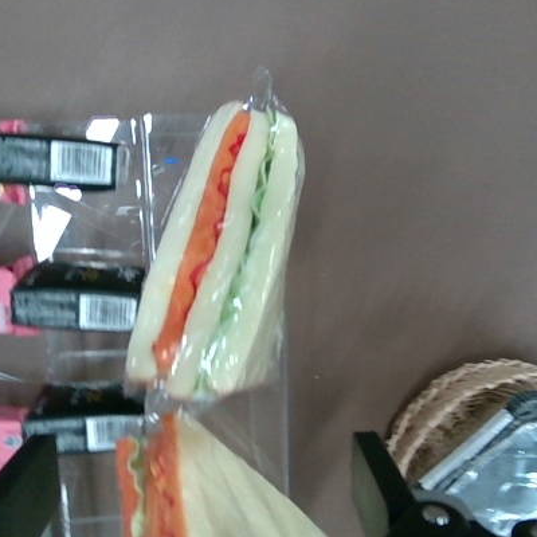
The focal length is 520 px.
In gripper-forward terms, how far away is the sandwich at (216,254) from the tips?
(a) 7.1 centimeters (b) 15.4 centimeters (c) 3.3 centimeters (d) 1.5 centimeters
(a) 7.1 centimeters

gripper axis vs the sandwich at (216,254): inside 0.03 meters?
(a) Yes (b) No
(b) No

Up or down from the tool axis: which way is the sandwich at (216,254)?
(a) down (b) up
(b) up

